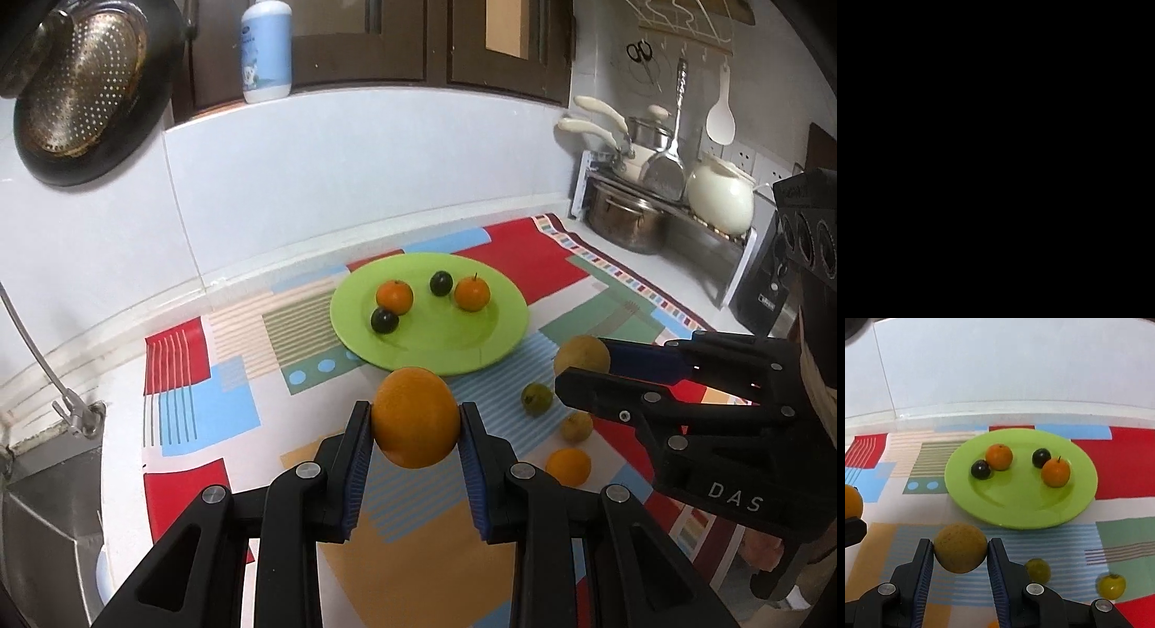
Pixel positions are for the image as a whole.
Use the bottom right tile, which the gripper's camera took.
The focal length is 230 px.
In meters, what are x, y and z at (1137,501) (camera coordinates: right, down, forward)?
(0.207, 0.038, 0.303)

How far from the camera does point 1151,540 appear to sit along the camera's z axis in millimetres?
248

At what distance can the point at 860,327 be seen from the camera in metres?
0.30

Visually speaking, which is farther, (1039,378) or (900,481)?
(1039,378)

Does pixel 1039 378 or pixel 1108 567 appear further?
pixel 1039 378

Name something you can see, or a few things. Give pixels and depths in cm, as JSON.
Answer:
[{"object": "green plate", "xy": [1055, 513], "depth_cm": 27.1}, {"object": "yellow fruit", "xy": [961, 547], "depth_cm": 10.3}]

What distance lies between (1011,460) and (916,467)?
0.16 m

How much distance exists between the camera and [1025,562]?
0.777 ft

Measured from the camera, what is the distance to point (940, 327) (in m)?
0.33

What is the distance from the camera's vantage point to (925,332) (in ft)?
1.10

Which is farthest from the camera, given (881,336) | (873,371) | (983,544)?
(873,371)

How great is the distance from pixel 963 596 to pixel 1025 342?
15.13 inches

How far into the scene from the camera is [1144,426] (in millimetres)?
431

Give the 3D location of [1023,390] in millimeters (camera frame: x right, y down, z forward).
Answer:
(46, -152, 413)

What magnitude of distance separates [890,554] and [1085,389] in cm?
42.4

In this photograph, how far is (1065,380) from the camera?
0.40 meters

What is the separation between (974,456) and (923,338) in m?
0.23

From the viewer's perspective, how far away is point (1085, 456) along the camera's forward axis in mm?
351
